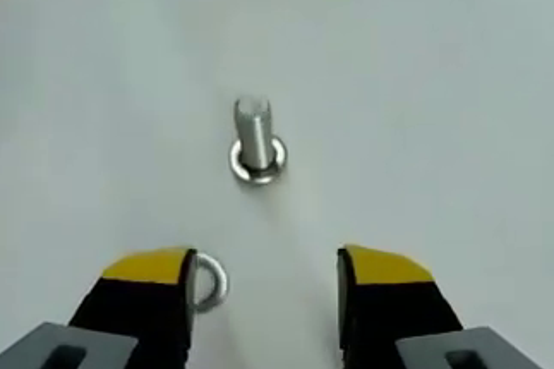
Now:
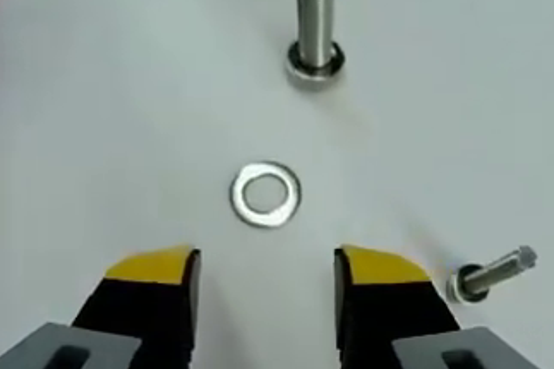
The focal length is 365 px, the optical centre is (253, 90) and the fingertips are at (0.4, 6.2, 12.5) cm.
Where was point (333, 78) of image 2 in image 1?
[277, 177]
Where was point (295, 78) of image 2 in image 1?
[241, 174]
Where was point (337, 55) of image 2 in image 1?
[282, 157]
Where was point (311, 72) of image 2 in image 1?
[254, 174]
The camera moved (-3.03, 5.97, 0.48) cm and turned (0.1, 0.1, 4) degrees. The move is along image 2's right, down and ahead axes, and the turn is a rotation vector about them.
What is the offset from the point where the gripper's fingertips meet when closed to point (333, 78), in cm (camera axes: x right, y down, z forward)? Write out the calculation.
Match in image 1: (277, 177)
Lens distortion: small
With the camera's turn undone = (277, 177) rotated by (-0.1, -0.1, -4) degrees = (282, 176)
Parallax in y = 176 - 78 = 98 px
Pixels from centre = 176 - 90 = 86 px
Depth = (focal length * move down - pixels from centre * move ahead) / parallax = (365 * 5.97 - 86 * 0.48) / 98 = (2179.05 - 41.28) / 98 = 2137.77 / 98 = 21.8 cm
Right of the camera = (x - centre x) * depth / focal length = (333 - 253) * 21.8 / 365 = 4.8 cm
Down from the camera = (y - centre y) * depth / focal length = (78 - 90) * 21.8 / 365 = -0.7 cm
From the fingertips = (right, down, depth) - fingertips = (4.8, -0.7, 21.8) - (0.4, 6.2, 12.5) = (4.4, -6.9, 9.3) cm
Between the fingers? no
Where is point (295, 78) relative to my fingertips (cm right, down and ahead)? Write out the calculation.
Match in image 1: (241, 174)
Lens distortion: small
With the camera's turn undone = (241, 174) rotated by (-0.1, -0.1, -4) degrees = (246, 175)
Parallax in y = 175 - 78 = 97 px
Pixels from centre = 175 - 90 = 85 px
Depth = (focal length * move down - pixels from centre * move ahead) / parallax = (365 * 5.97 - 85 * 0.48) / 97 = (2179.05 - 40.8) / 97 = 2138.25 / 97 = 22.0 cm
Right of the camera = (x - centre x) * depth / focal length = (295 - 253) * 22.0 / 365 = 2.5 cm
Down from the camera = (y - centre y) * depth / focal length = (78 - 90) * 22.0 / 365 = -0.7 cm
From the fingertips = (right, down, depth) - fingertips = (2.5, -0.7, 22.0) - (0.4, 6.2, 12.5) = (2.1, -6.9, 9.5) cm
Between the fingers? no
